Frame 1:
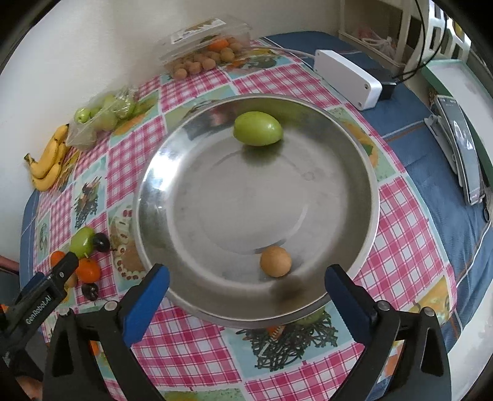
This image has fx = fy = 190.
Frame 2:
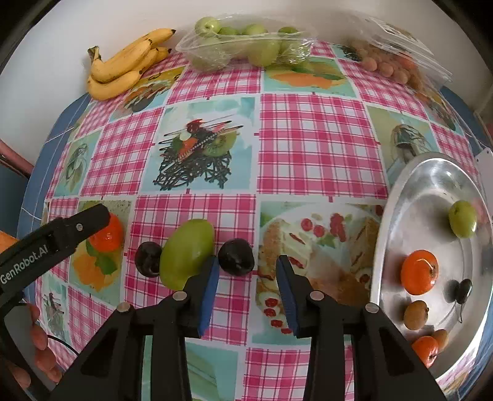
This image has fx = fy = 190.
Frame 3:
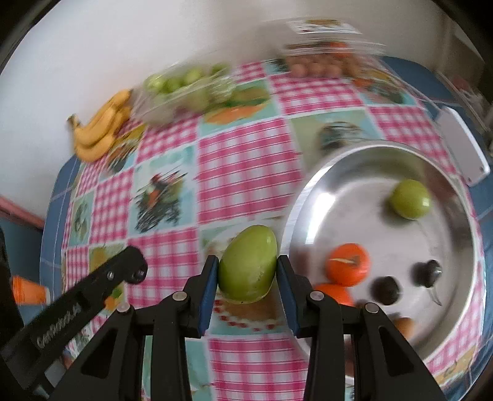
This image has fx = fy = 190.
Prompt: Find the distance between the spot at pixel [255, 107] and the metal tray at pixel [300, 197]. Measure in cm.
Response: Close to 16.6 cm.

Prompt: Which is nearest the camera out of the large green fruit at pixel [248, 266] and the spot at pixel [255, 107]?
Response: The large green fruit at pixel [248, 266].

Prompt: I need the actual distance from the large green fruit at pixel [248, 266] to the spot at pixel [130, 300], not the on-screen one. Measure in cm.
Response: Around 20.4 cm.

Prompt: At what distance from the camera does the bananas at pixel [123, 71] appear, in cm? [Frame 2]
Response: About 21.7 cm.

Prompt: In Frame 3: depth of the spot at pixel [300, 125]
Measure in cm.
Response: Roughly 21.5 cm.

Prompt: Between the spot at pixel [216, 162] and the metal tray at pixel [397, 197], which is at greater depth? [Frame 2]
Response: That would be the spot at pixel [216, 162].

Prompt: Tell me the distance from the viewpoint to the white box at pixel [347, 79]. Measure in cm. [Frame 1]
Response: I'd estimate 18.6 cm.

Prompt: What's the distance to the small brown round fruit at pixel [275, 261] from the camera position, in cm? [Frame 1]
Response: Its depth is about 14.5 cm.

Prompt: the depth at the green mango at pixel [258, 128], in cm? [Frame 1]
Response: It's 17.4 cm away.

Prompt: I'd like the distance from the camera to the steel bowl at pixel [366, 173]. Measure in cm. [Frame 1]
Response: Depth: 13.9 cm.

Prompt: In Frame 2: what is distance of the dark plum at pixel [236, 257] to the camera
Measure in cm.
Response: Maybe 12.4 cm.

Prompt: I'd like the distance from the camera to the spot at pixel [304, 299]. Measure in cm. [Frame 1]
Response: Roughly 12.6 cm from the viewpoint.

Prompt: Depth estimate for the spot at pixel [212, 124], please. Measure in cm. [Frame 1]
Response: 21.0 cm or so.

